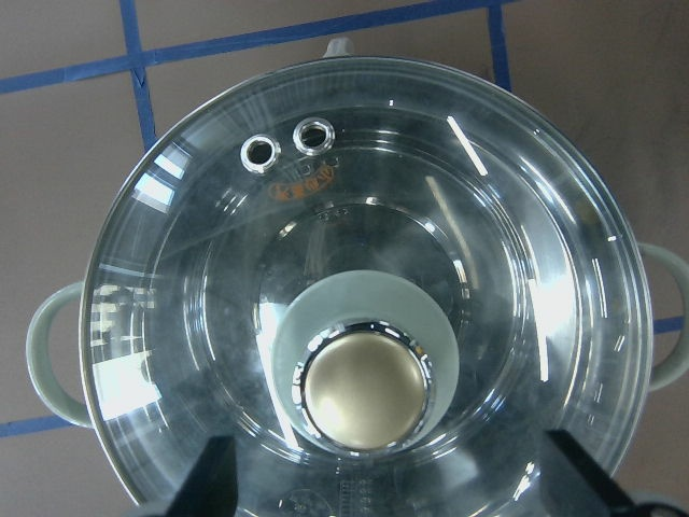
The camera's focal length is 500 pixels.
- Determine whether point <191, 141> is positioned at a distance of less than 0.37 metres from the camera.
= Yes
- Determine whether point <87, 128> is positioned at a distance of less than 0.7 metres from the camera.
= Yes
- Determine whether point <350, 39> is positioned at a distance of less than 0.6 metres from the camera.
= Yes
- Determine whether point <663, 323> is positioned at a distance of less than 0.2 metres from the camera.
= No
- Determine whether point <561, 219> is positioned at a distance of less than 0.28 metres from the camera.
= Yes
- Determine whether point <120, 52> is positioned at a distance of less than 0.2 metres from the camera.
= No
